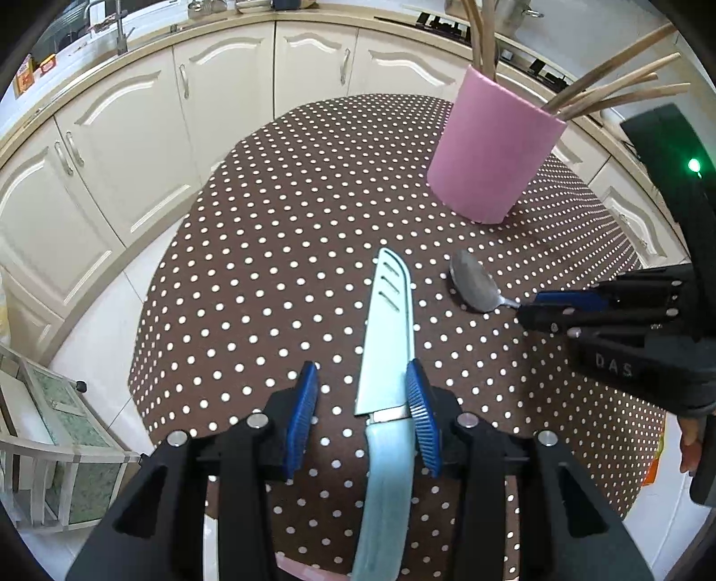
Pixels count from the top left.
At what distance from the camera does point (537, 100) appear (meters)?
Roughly 0.147 m
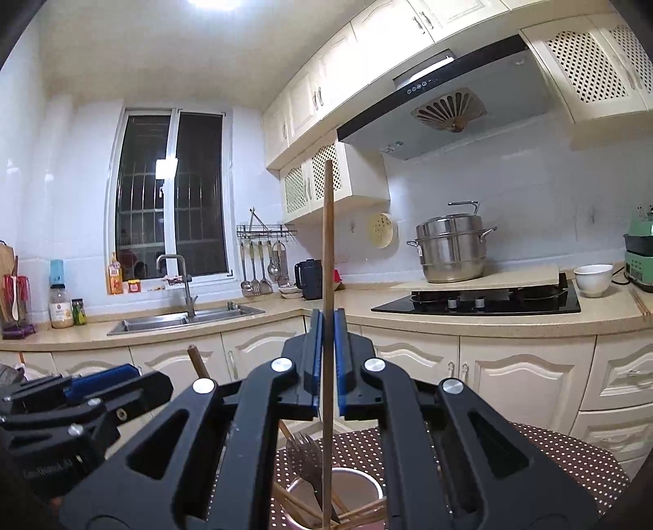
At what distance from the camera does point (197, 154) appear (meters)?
Roughly 1.621 m
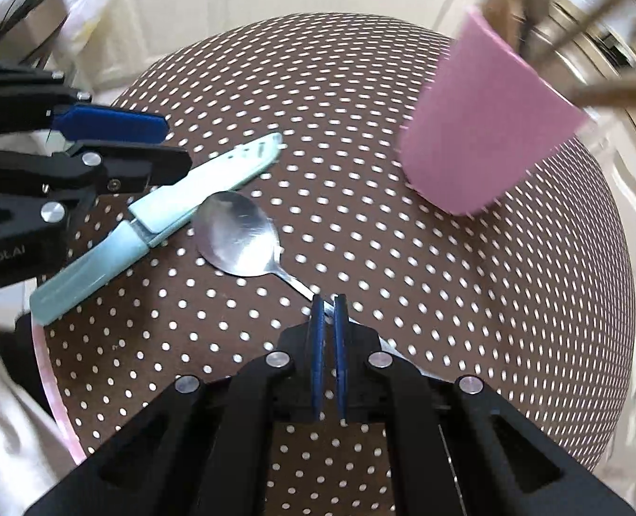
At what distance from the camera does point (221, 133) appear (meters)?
Roughly 0.179 m
